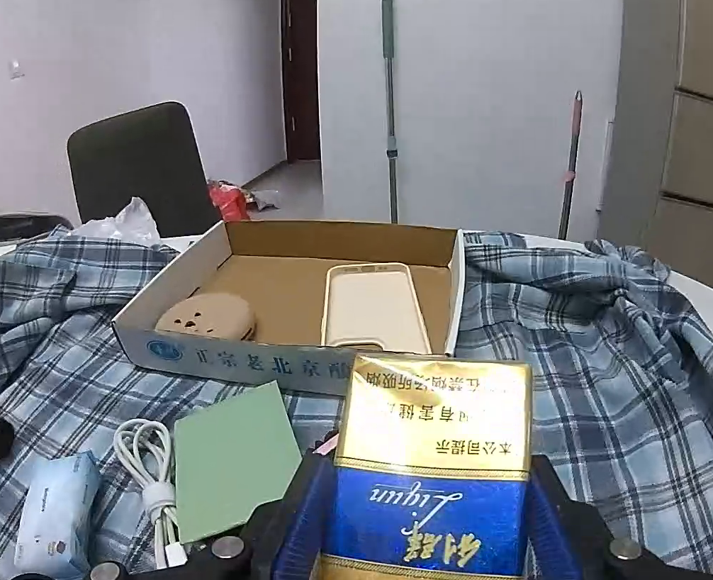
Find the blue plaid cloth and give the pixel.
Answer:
(636,410)

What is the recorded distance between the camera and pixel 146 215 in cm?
53.1

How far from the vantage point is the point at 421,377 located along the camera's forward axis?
11.9 cm

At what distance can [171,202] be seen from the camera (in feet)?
3.620

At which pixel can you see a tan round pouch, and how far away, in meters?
(207, 318), 0.323 meters

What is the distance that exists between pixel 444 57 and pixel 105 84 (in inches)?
67.75

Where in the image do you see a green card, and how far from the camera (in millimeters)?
(235,464), 200 millimeters

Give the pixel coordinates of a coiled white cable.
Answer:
[150, 460]

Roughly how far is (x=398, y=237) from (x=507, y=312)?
12.7cm

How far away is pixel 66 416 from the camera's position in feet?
0.857

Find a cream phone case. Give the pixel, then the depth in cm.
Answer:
[373,304], 35.0 cm

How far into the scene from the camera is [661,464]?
182 mm

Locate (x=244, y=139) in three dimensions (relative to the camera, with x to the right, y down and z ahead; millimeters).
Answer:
(-950, -1257, 3396)

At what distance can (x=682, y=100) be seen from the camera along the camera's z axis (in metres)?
0.675

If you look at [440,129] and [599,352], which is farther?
[440,129]

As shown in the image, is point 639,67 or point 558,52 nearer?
point 639,67

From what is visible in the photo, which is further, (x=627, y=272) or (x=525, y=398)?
(x=627, y=272)

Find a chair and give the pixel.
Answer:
(139, 169)

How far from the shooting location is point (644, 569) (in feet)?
0.175

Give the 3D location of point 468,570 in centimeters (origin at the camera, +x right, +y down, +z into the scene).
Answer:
(2.5, 6.7, 8.6)

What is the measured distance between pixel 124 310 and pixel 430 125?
1227 mm

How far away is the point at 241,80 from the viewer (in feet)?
10.467

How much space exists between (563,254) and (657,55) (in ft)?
2.879
